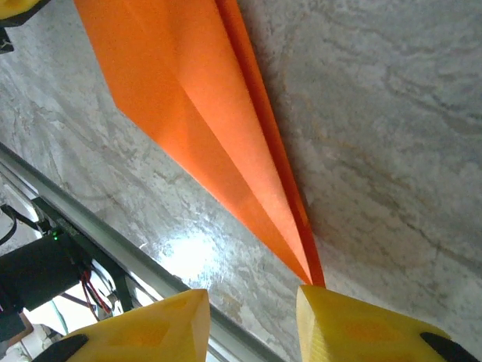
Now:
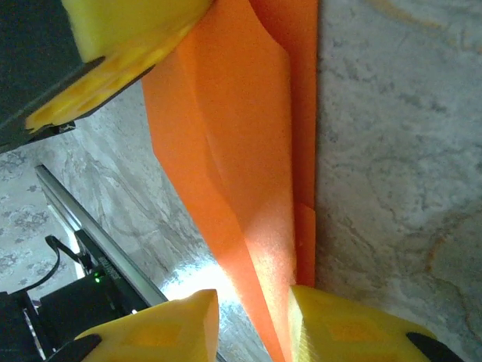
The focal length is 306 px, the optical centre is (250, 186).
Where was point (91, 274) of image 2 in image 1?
[49, 234]
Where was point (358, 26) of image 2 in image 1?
out of view
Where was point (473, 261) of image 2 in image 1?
[307, 67]
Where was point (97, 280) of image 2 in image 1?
[55, 238]
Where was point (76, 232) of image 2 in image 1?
[32, 200]
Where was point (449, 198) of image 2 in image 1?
[285, 17]
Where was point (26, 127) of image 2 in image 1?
out of view
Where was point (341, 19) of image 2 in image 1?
out of view
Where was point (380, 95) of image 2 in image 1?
out of view
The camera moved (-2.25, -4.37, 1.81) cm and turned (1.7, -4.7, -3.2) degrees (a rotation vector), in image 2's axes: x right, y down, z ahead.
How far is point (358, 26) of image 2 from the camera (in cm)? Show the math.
Match in image 1: out of view, so can't triangulate
Estimated depth ≈ 6.3 cm
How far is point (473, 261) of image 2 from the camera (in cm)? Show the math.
Match in image 1: (307, 67)
Lens distortion: small
Without the rotation = (307, 67) rotated by (-1.7, 4.7, 3.2) degrees = (339, 79)
Shift in y = 79 − 261 = -182 px
Pixels from centre = 79 − 186 = -107 px
Depth = (focal length × move down − pixels from centre × move ahead) / shift = (306 × (-4.37) − (-107) × 1.81) / (-182) = (-1337.22 − (-193.67)) / (-182) = -1143.55 / (-182) = 6.3 cm
